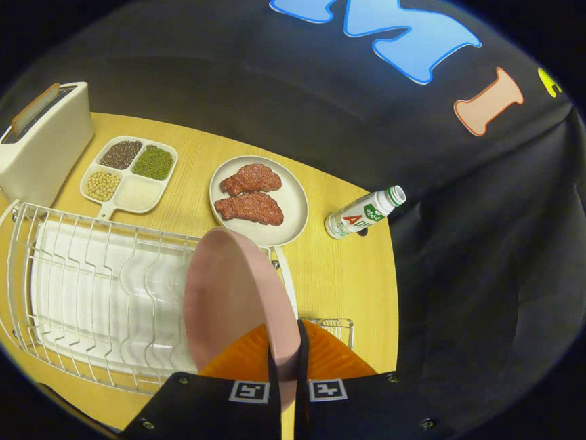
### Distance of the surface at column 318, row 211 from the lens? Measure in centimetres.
52.7 centimetres

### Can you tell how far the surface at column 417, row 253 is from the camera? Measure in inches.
32.0 inches

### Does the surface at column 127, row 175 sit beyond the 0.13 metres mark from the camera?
yes

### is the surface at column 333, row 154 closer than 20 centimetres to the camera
no

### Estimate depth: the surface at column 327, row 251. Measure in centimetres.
48.3 centimetres

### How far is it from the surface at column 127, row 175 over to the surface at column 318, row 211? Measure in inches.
16.5 inches

